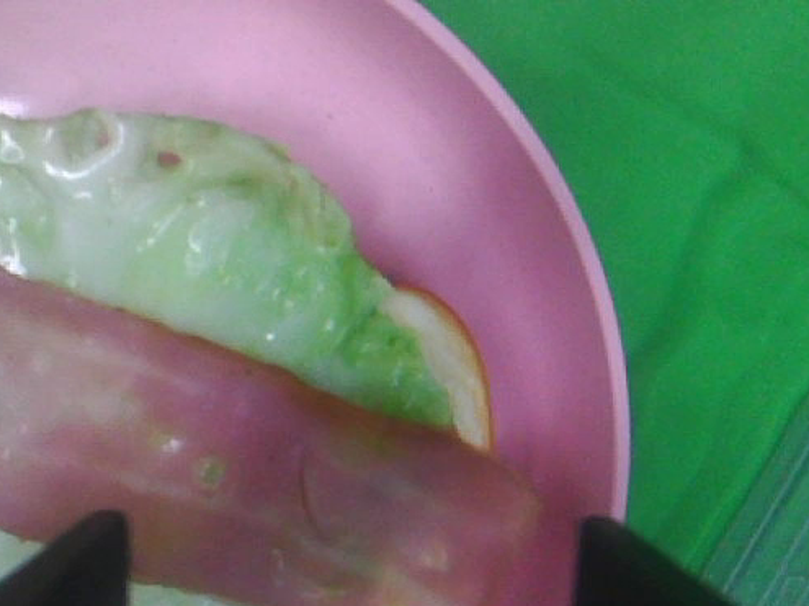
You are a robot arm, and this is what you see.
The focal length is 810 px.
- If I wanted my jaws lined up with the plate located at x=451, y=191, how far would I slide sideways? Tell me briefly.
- 0.02 metres to the right, roughly.
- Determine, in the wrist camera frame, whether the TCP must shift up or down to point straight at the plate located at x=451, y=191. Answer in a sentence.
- Move the hand up.
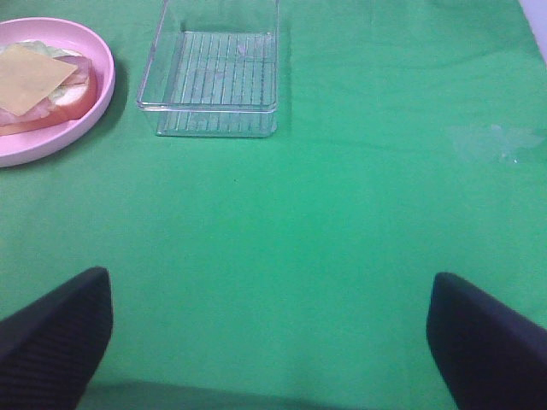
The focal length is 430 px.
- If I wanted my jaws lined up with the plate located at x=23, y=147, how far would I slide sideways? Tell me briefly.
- 0.23 metres to the left, roughly.
